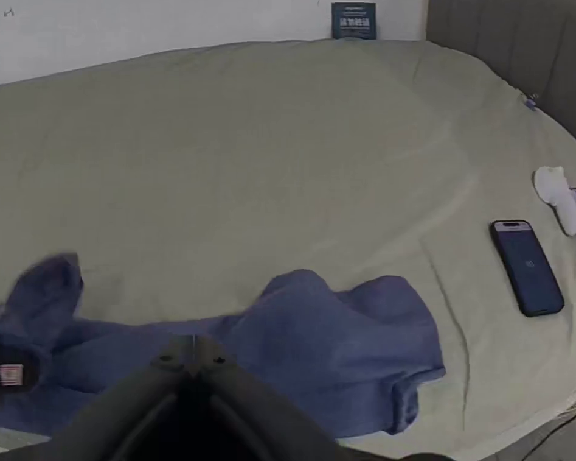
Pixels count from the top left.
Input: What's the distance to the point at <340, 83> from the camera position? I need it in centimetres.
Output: 76.1 centimetres
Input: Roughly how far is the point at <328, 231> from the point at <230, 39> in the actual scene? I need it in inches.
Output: 38.1 inches
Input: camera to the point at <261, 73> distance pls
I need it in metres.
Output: 0.810 metres
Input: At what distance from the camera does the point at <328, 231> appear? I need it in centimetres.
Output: 43.9 centimetres
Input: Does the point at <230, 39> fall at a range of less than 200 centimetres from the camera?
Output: yes
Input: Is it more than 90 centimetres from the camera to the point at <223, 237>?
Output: no
